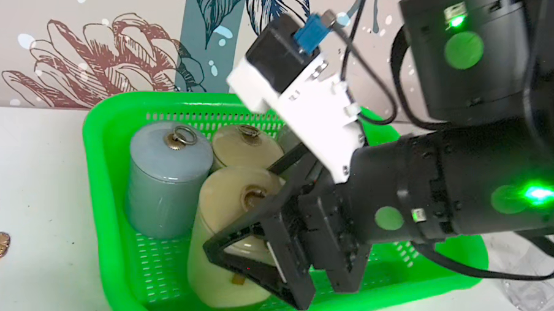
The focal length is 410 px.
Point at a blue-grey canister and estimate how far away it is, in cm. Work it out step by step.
Position in the image: (171, 153)
Edges: (166, 238), (173, 122)
Size in the image = √((173 − 166)² + (238 − 122)²) = 116 px
Real size ≈ 11.1 cm
Depth = focal length × real size ÷ size in the image = 410 × 11.1 ÷ 116 = 39.2 cm
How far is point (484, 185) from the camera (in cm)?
19.8
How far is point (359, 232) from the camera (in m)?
0.242
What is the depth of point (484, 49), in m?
0.175
